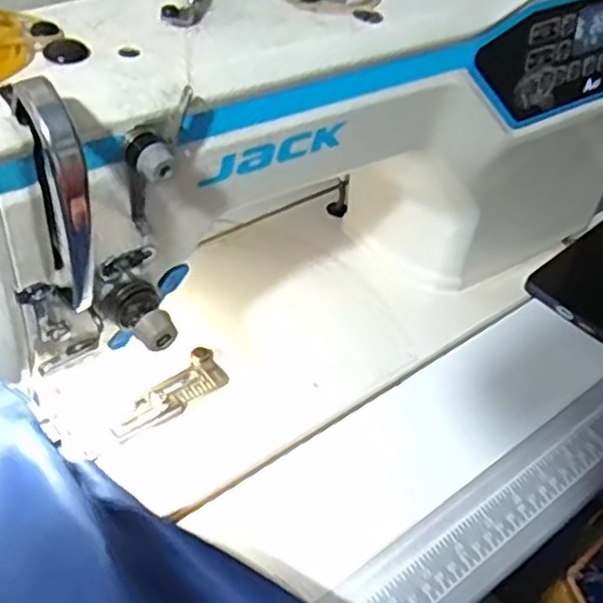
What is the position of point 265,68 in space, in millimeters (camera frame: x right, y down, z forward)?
(-15, -96, 297)

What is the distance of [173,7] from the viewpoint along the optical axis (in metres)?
0.31

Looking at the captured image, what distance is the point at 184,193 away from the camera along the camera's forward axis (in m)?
0.31

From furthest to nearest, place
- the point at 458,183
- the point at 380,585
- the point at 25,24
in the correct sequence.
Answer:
the point at 458,183
the point at 380,585
the point at 25,24

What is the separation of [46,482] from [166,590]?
0.09 m

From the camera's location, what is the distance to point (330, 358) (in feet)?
1.57

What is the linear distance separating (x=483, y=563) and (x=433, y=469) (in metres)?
0.09

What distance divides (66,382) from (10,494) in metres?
0.08

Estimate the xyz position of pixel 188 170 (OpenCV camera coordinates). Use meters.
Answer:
(-0.048, -0.055, 0.302)

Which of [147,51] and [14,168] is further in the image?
[147,51]

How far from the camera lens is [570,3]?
15.22 inches

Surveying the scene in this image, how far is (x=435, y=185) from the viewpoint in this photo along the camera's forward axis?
441 mm

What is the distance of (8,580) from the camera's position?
0.35 metres

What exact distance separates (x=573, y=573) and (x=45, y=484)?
1.494ft

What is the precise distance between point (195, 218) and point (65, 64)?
85mm

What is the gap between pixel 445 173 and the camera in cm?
42.5

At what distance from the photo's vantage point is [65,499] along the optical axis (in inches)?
14.66

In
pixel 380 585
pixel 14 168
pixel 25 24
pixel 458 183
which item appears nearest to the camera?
pixel 14 168

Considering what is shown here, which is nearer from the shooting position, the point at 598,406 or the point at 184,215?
the point at 184,215

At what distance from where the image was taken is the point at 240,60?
292 millimetres

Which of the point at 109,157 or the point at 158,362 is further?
the point at 158,362

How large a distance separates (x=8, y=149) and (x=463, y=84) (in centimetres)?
22.7

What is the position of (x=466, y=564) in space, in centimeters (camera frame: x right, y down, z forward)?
(9.0, 14.4, 40.2)
